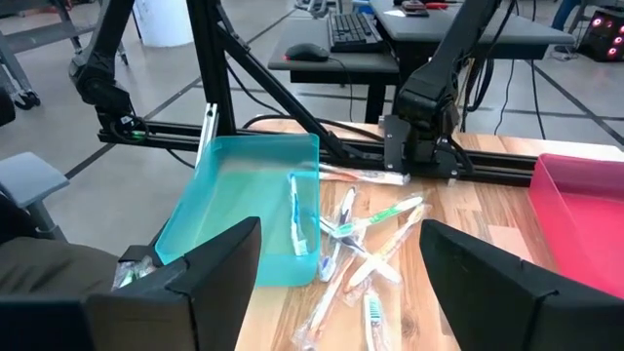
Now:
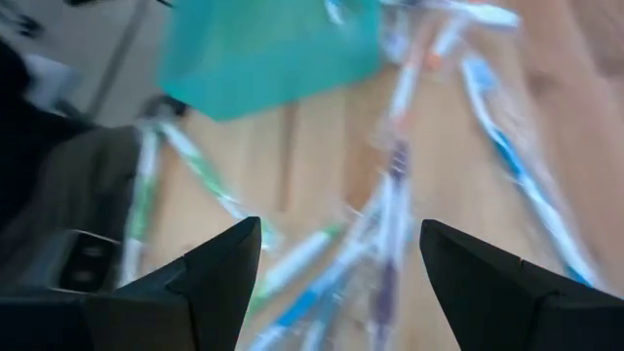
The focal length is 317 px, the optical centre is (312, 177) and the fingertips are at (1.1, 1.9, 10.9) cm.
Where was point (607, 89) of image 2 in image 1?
[446, 341]
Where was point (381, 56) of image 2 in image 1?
[316, 272]
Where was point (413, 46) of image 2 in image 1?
[338, 272]
